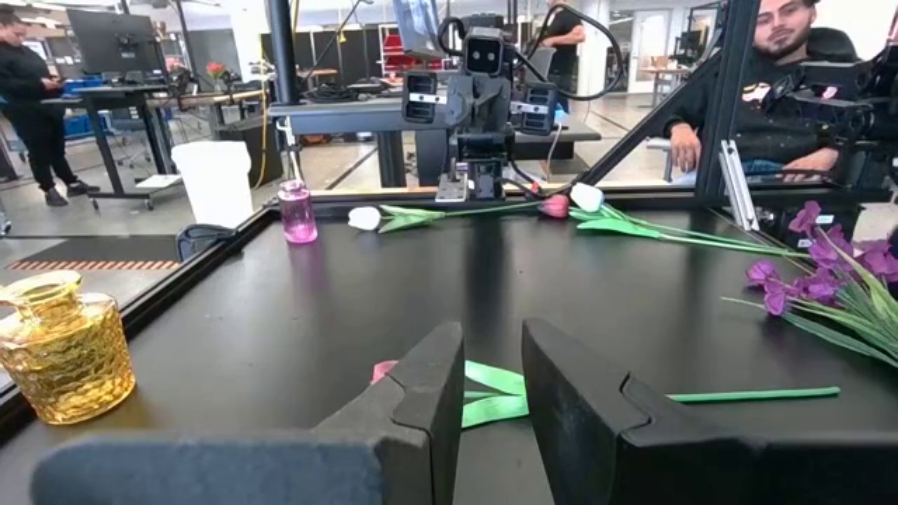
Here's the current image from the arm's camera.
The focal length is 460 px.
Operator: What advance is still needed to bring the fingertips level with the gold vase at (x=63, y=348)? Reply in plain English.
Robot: The gripper's remaining advance to be level with the gold vase at (x=63, y=348) is 16.6cm.
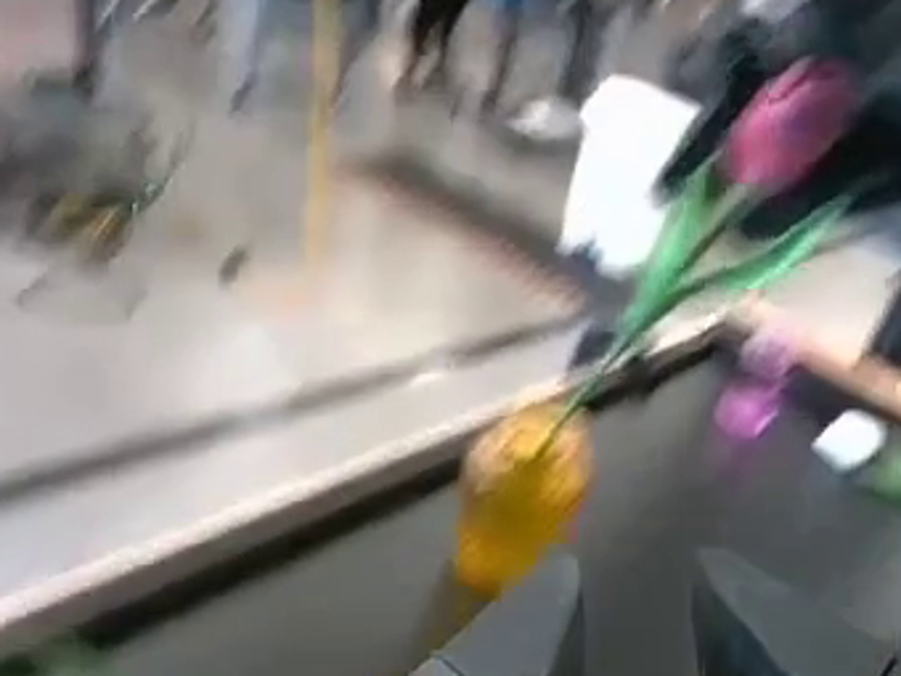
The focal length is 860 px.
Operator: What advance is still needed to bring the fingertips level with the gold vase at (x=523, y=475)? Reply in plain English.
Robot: The gripper's remaining advance to be level with the gold vase at (x=523, y=475) is 33.9cm.
